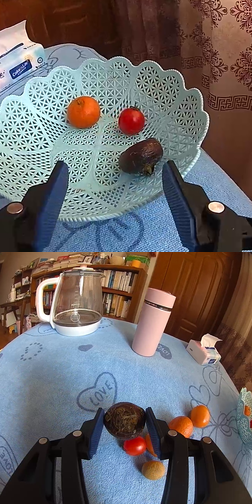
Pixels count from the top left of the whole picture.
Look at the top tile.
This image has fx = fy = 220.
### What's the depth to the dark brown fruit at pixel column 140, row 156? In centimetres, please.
Maybe 17.6 centimetres.

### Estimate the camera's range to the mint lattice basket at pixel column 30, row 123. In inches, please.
It's 9.8 inches away.

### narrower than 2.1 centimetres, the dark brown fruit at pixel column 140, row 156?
No

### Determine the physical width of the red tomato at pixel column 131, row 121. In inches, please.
I'd estimate 1.1 inches.

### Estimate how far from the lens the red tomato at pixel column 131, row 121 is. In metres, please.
About 0.225 metres.

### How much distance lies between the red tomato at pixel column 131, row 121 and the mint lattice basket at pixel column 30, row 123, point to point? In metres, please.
About 0.119 metres apart.

